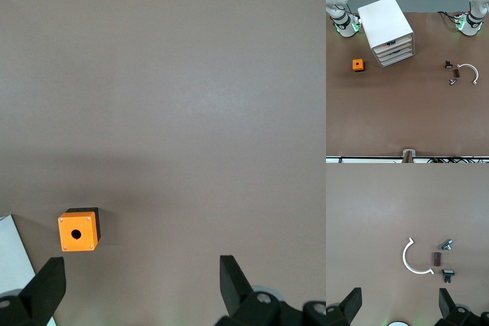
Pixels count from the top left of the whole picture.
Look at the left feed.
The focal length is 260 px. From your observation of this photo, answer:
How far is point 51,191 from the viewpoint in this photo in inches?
23.95

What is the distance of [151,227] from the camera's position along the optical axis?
620 millimetres

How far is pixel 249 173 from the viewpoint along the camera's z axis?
23.48 inches

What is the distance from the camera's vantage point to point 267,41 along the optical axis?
0.551 metres

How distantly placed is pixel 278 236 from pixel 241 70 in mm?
389

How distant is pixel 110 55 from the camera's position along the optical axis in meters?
0.560

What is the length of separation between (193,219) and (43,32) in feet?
1.734

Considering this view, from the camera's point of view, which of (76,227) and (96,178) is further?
(96,178)

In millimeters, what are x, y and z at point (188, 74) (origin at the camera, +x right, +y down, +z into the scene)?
(56, -190, 564)

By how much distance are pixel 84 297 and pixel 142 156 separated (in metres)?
0.387

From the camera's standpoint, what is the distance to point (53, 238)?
626 millimetres

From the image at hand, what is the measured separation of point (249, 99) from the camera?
1.873 feet

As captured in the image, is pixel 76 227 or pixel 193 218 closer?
pixel 76 227

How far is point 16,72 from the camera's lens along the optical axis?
568 millimetres

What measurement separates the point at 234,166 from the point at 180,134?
0.141m

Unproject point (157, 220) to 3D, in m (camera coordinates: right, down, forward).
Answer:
(-0.014, 0.135, 0.617)
